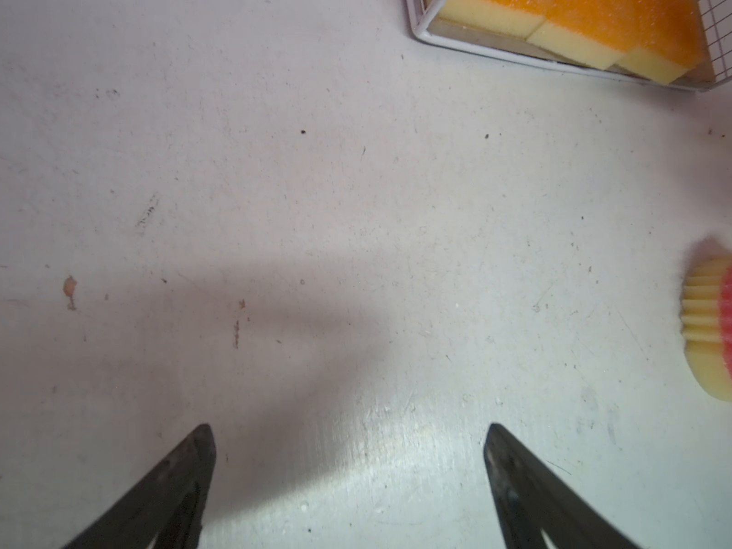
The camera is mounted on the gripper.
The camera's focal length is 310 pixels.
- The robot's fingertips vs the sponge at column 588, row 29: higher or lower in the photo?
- lower
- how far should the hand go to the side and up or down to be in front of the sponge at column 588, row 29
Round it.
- right: 14 cm and up: 12 cm
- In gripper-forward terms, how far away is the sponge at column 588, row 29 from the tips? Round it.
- ~15 cm
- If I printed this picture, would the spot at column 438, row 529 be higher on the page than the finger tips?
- no
